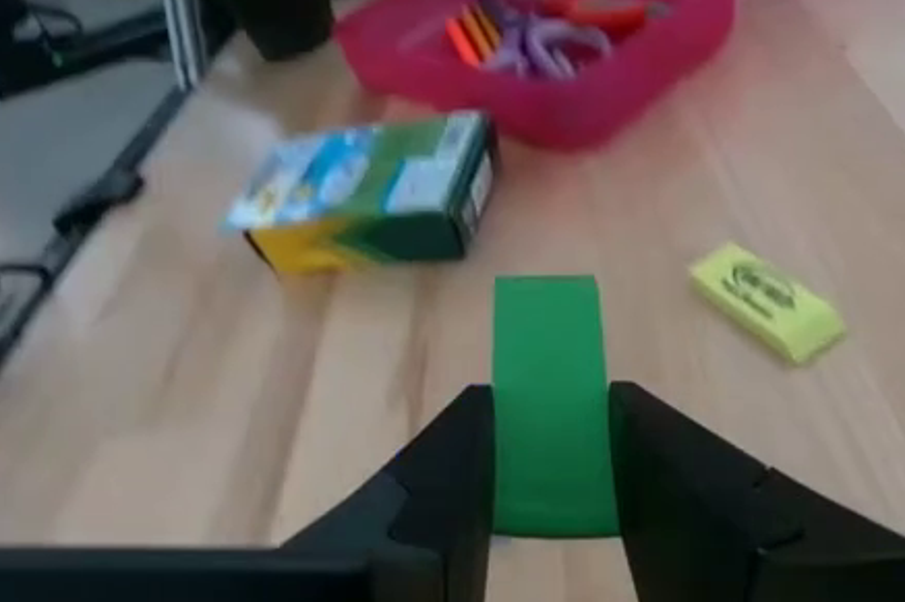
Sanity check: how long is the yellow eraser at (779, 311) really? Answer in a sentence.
I'd guess 4.8 cm.
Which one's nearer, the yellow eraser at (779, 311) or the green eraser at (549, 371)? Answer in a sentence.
The green eraser is nearer.
